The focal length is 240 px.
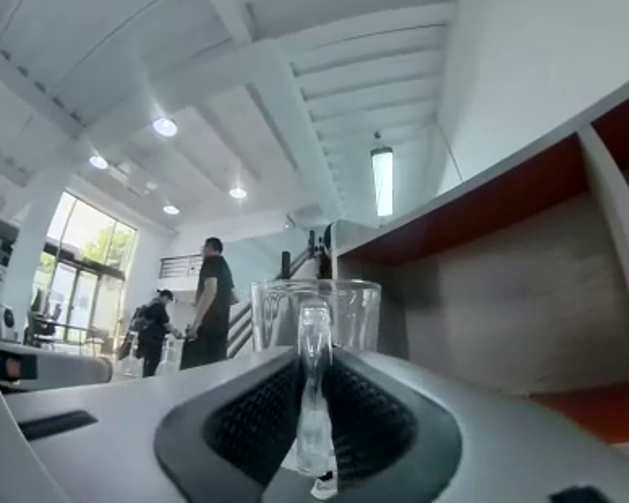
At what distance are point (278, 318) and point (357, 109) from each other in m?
2.17

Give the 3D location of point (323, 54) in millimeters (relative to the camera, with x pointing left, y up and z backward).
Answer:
(-58, 1373, -1381)

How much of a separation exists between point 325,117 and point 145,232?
486.8 centimetres

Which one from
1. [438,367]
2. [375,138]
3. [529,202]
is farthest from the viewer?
[375,138]

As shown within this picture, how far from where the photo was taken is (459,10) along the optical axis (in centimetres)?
85.4

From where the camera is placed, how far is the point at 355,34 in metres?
1.08

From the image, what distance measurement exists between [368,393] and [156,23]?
207.0cm

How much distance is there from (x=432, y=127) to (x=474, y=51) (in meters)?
1.10

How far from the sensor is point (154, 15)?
962 mm

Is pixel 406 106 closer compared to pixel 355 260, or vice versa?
pixel 355 260

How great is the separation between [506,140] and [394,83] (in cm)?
108.4

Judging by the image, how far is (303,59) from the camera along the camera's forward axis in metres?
1.41

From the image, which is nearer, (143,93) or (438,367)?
(438,367)

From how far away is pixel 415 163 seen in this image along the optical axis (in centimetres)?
251.4

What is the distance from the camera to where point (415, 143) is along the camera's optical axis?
2.22 m

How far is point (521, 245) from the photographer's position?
0.23 m

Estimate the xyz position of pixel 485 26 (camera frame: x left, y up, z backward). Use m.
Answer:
(-0.827, 1.045, -0.721)

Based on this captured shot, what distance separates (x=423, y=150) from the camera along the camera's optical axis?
2299 millimetres

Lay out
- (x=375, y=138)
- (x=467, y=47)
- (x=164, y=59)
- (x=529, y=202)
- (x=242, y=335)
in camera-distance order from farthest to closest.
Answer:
1. (x=242, y=335)
2. (x=375, y=138)
3. (x=164, y=59)
4. (x=467, y=47)
5. (x=529, y=202)

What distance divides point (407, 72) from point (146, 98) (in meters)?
1.98

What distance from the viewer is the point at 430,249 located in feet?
0.99

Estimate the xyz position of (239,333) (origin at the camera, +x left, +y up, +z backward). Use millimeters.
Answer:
(1030, -1139, -3261)

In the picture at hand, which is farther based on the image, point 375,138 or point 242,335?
point 242,335
